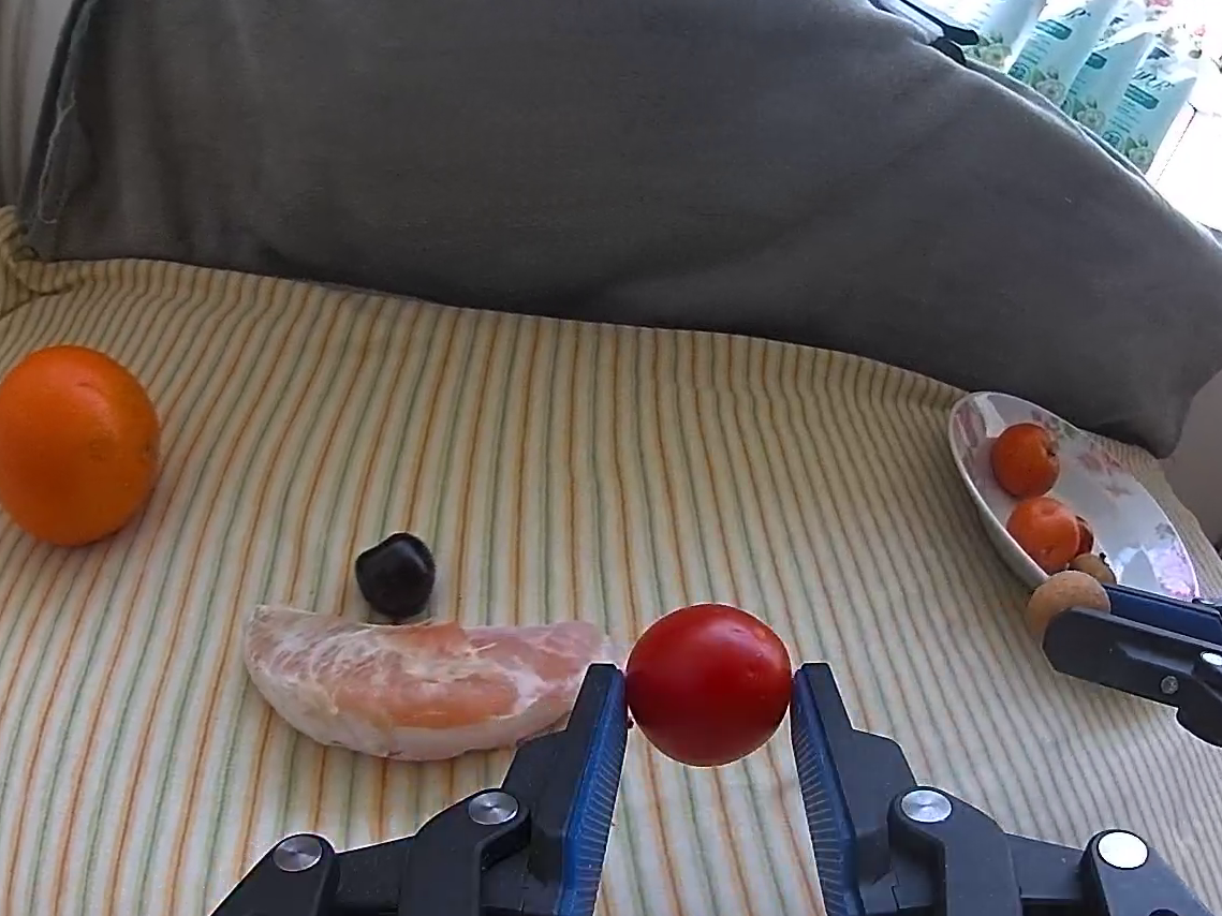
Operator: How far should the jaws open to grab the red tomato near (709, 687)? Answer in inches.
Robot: roughly 1.2 in
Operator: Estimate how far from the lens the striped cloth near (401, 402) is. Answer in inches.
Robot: roughly 9.3 in
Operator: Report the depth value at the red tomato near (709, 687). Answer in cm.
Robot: roughly 10.9 cm
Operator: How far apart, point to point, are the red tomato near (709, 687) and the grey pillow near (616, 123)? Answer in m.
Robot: roughly 0.229 m
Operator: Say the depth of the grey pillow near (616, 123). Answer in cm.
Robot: roughly 23.4 cm
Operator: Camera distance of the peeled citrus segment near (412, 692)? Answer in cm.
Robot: roughly 14.0 cm
